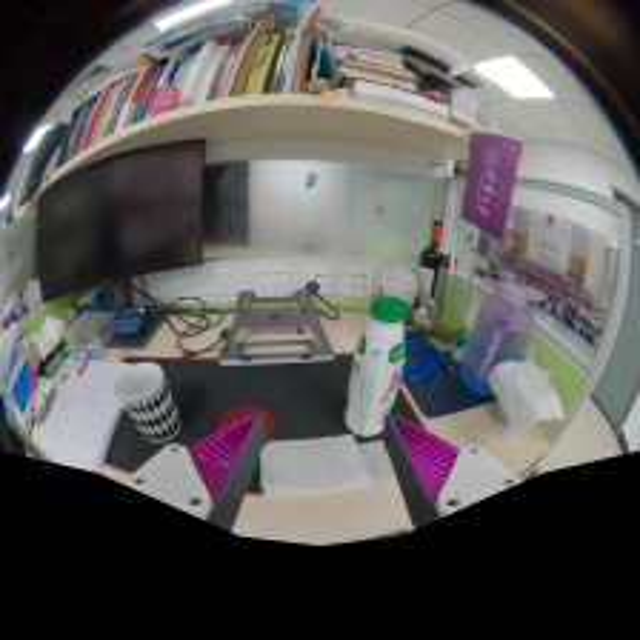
Estimate the camera's range to the white bottle located at (375, 372). Use cm. Roughly is fine. Format: JSON
Answer: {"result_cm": 27}
Calculate the distance from the white bottle located at (375, 372) to point (350, 227). Use cm. Roughly is fine. Format: JSON
Answer: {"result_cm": 49}
closer to camera: point (127, 390) or point (341, 172)? Format: JSON
Answer: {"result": "point (127, 390)"}
which one closer to camera, point (395, 372) or point (481, 198)? Format: JSON
Answer: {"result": "point (395, 372)"}
i need the depth for point (318, 278)
Use cm. Roughly is fine. Format: JSON
Answer: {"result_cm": 68}
Can you tell how far point (161, 352) is from the camera (cm)? Roughly is fine. Format: JSON
Answer: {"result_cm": 48}
How distant is point (127, 390) from point (481, 198) (cm)? Roughly is fine. Format: JSON
Answer: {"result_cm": 68}
